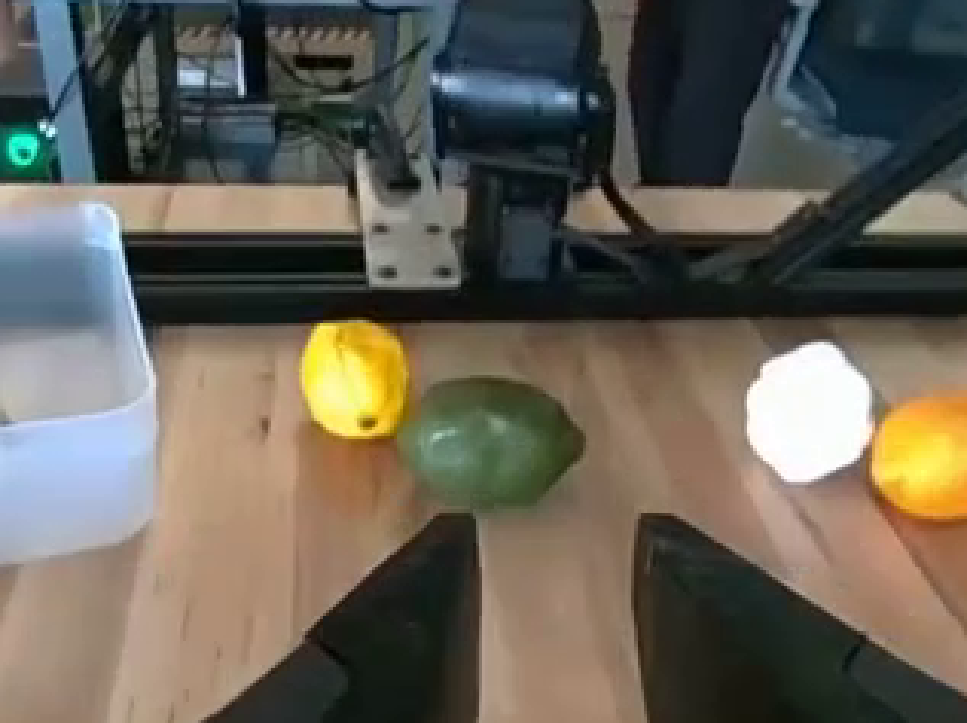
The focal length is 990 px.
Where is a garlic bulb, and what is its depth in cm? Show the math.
Location: (812, 401)
Edges: (748, 439), (871, 385)
Span in the image = sqrt((871 - 748)^2 + (439 - 385)^2) = 134 px
Physical span: about 5.7 cm
Distance from the camera = focal length * physical span / span in the image = 990 * 5.7 / 134 = 42.1 cm
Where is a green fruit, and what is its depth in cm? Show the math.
Location: (492, 440)
Edges: (434, 385), (542, 493)
Span in the image = sqrt((542 - 434)^2 + (493 - 385)^2) = 153 px
Physical span: about 6.2 cm
Distance from the camera = focal length * physical span / span in the image = 990 * 6.2 / 153 = 40.1 cm
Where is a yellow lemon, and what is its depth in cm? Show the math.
Location: (352, 358)
Edges: (353, 321), (353, 437)
Span in the image = 437 - 321 = 116 px
Physical span: about 5.2 cm
Distance from the camera = focal length * physical span / span in the image = 990 * 5.2 / 116 = 44.4 cm
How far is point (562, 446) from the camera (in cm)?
40.2
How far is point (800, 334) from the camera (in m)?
0.553
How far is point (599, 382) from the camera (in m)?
0.500
